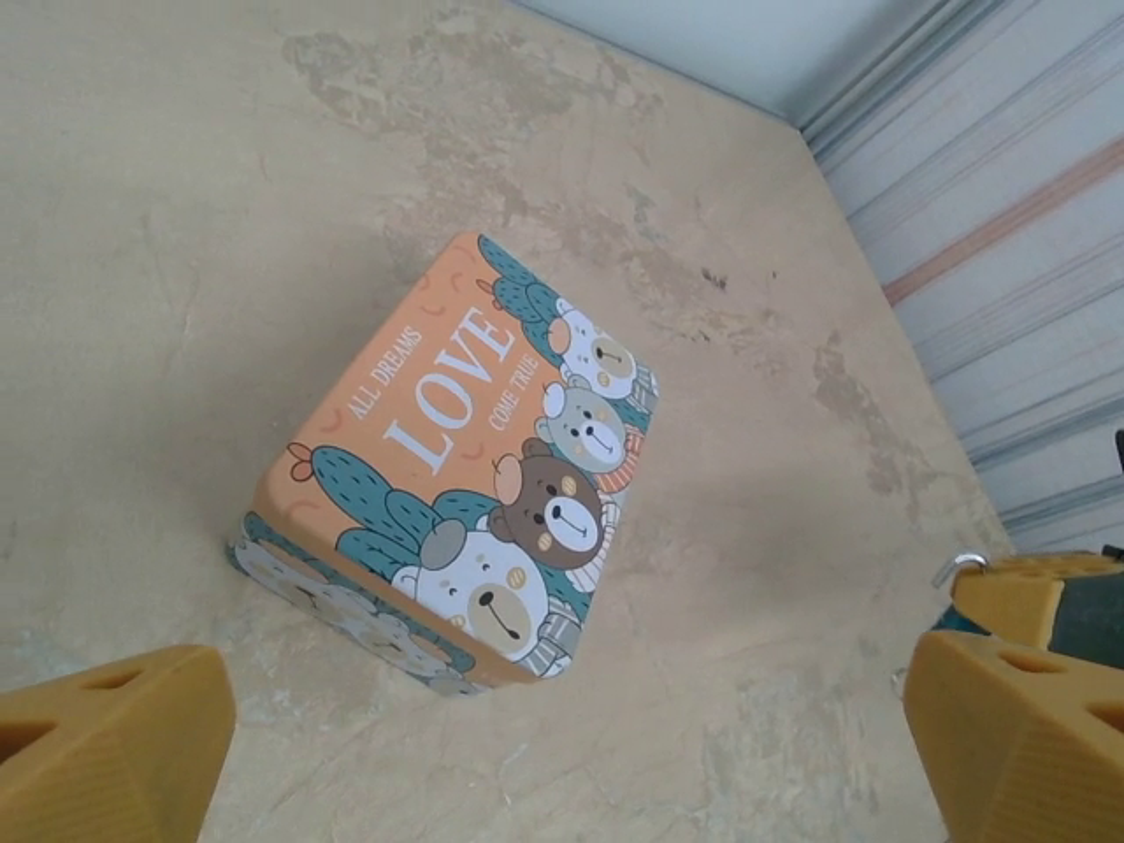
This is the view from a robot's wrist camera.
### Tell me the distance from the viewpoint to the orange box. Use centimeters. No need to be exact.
25 cm

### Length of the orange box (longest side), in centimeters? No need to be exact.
18 cm

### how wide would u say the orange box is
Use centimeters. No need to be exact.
13 cm

